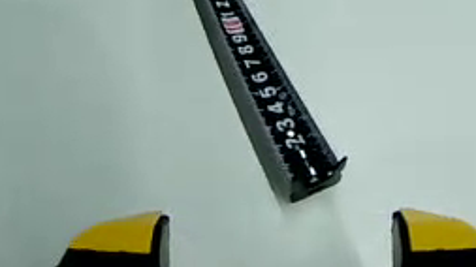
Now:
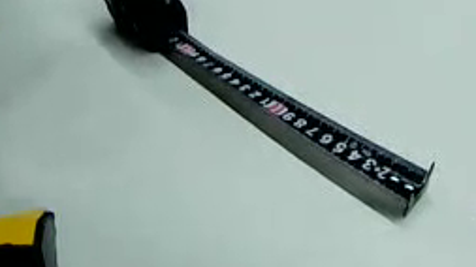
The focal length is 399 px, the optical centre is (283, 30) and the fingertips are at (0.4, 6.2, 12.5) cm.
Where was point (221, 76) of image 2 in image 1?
out of view
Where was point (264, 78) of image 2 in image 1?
out of view
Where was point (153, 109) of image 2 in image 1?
out of view
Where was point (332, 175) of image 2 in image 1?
[246, 120]
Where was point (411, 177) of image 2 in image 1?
[318, 161]
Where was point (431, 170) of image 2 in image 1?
[342, 163]
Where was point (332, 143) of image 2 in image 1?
[262, 84]
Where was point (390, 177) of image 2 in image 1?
[298, 150]
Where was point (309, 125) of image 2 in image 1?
[253, 55]
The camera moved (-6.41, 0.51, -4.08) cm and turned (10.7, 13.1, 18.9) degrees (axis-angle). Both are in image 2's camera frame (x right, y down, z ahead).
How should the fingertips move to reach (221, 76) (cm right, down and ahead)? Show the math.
Match in image 1: out of view, so can't triangulate
Depth ≈ 27.5 cm
Right of the camera = (x − centre x) × depth ÷ focal length = (221 − 283) × 27.5 ÷ 399 = -4.3 cm
Down from the camera = (y − centre y) × depth ÷ focal length = (76 − 30) × 27.5 ÷ 399 = 3.2 cm
From the fingertips = (right, down, depth) − fingertips = (-4.3, 3.2, 27.5) − (0.4, 6.2, 12.5) = (-4.7, -3.0, 15.0) cm
Between the fingers? no
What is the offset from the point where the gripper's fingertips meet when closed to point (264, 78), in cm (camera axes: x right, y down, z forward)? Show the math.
Match in image 1: out of view, so can't triangulate
Depth ≈ 28.5 cm
Right of the camera = (x − centre x) × depth ÷ focal length = (264 − 283) × 28.5 ÷ 399 = -1.4 cm
Down from the camera = (y − centre y) × depth ÷ focal length = (78 − 30) × 28.5 ÷ 399 = 3.4 cm
From the fingertips = (right, down, depth) − fingertips = (-1.4, 3.4, 28.5) − (0.4, 6.2, 12.5) = (-1.8, -2.8, 16.0) cm
Between the fingers? no
